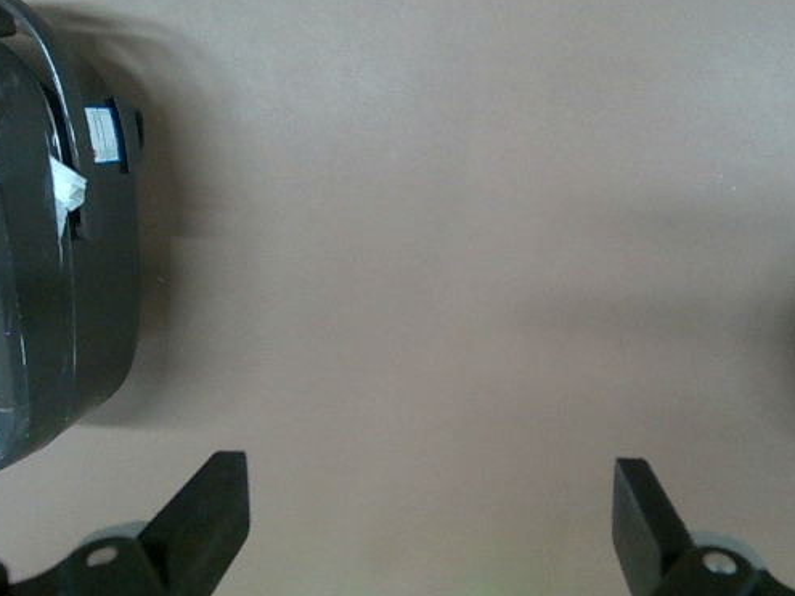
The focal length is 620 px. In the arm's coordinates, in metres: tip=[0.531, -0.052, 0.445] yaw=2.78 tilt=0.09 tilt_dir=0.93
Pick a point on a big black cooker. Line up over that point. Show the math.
Big black cooker: at (16, 299)
Where the gripper would land: (471, 240)
Error right in the image ≈ -0.320 m
Error up in the image ≈ -0.011 m
Image right, in the arm's axes = (cos(yaw), sin(yaw)) = (cos(2.78), sin(2.78)) = (-0.935, 0.354)
Image up, in the arm's axes = (-sin(yaw), cos(yaw)) = (-0.354, -0.935)
Move = error right × image right + error up × image up = -0.320 × (-0.935, 0.354) + (-0.011) × (-0.354, -0.935) = (0.303, -0.103) m
New position = tip + move = (0.531, -0.052) + (0.303, -0.103) = (0.834, -0.155) m
Distance to move = √(0.303² + (-0.103)²) = 0.320 m
Lined up already (within 0.02 m)? 0.320 ≥ 0.02, so no
